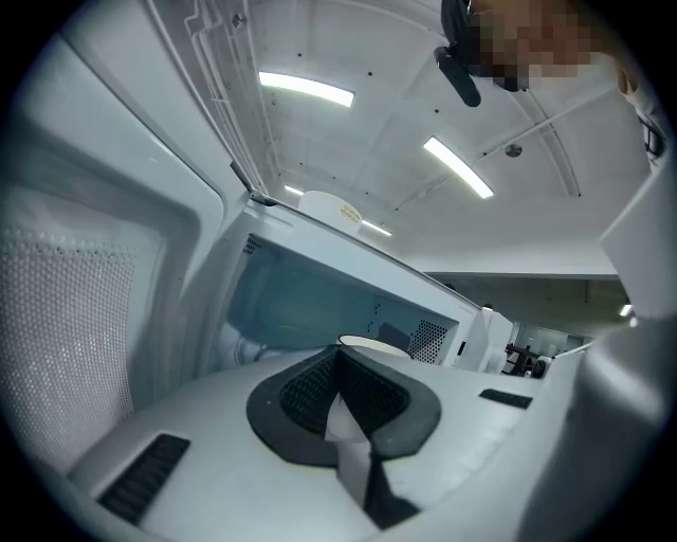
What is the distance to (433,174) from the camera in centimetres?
286.3

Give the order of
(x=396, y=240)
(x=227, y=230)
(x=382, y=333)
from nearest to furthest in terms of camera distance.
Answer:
1. (x=227, y=230)
2. (x=382, y=333)
3. (x=396, y=240)

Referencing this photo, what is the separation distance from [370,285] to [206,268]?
0.466ft

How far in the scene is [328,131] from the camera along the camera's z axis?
2.845 metres

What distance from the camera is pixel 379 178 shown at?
3.752 m

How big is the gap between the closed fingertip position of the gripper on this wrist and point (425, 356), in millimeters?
200

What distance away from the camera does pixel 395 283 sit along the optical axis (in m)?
0.159

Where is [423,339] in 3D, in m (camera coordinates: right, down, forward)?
(0.147, 0.121, 0.241)

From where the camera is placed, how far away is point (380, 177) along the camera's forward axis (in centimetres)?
370.1

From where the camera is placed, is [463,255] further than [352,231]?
Yes

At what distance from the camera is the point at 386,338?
0.329 m

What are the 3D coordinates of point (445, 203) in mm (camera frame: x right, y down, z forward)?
(2739, -1640, 3430)

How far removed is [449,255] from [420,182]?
1.927 meters

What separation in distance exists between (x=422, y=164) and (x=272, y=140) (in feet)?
10.381

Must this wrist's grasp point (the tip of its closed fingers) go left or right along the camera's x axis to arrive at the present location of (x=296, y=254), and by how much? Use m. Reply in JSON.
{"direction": "left", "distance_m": 0.045}

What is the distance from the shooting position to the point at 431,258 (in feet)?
13.529

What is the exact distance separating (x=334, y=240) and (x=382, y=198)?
197.88 inches

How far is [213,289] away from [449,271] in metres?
4.333

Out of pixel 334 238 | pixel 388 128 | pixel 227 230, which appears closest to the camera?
pixel 227 230

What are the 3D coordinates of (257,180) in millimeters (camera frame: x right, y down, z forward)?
(-2257, -2494, 3918)

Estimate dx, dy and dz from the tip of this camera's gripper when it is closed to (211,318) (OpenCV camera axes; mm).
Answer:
(-119, -10, 6)

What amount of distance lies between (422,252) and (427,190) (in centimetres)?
193.4

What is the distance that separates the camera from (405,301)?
17.0 cm

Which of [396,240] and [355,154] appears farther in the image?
[396,240]

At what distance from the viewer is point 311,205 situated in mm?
199

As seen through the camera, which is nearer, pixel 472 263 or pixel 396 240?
pixel 472 263

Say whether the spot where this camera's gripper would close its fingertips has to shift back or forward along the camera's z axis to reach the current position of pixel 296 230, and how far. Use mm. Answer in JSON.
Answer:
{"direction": "forward", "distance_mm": 26}
